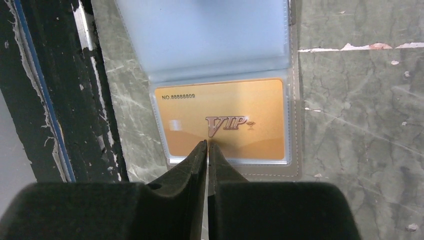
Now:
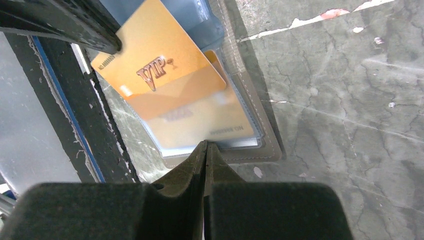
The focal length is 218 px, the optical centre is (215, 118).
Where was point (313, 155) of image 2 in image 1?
[332, 158]
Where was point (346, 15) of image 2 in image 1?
[389, 50]
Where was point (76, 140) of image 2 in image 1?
[46, 124]
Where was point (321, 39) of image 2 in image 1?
[364, 64]
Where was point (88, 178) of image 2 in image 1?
[49, 171]
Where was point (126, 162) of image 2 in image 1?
[115, 155]
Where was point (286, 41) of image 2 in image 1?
[334, 60]
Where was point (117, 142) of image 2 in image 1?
[109, 132]
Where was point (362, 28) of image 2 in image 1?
[398, 62]
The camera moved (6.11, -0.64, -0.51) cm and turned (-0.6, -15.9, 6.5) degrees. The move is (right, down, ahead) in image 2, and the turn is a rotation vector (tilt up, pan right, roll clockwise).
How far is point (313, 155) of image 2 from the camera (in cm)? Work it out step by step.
Match in image 1: (332, 158)
Lens distortion: small
Corrected for the turn = (332, 158) rotated by (0.6, 15.9, -6.5) degrees = (431, 144)
Disparity in x = 431 - 313 = 118 px
Pixels from centre = 431 - 215 = 216 px
Depth = (focal length * move right - pixels from centre * move ahead) / disparity = (218 * 6.11 - 216 * (-0.51)) / 118 = (1331.98 - (-110.16)) / 118 = 1442.14 / 118 = 12.2 cm
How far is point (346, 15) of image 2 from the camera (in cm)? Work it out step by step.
Match in image 1: (389, 50)
Lens distortion: small
Corrected for the turn = (389, 50) rotated by (0.6, 15.9, -6.5) degrees = (508, -6)
Disparity in x = 508 - 346 = 162 px
Pixels from centre = 508 - 215 = 293 px
Depth = (focal length * move right - pixels from centre * move ahead) / disparity = (218 * 6.11 - 293 * (-0.51)) / 162 = (1331.98 - (-149.43)) / 162 = 1481.41 / 162 = 9.1 cm
